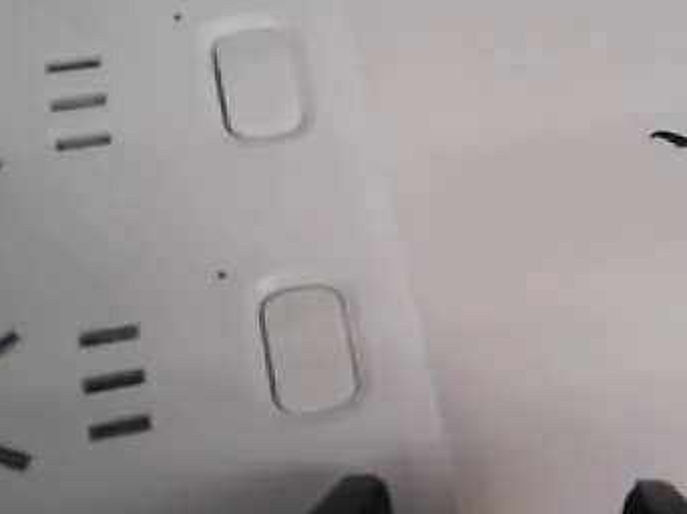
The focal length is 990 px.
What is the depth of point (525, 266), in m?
0.175
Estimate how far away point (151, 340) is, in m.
0.132
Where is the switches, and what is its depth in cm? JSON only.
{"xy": [308, 350], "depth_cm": 13.5}
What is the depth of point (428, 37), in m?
0.186
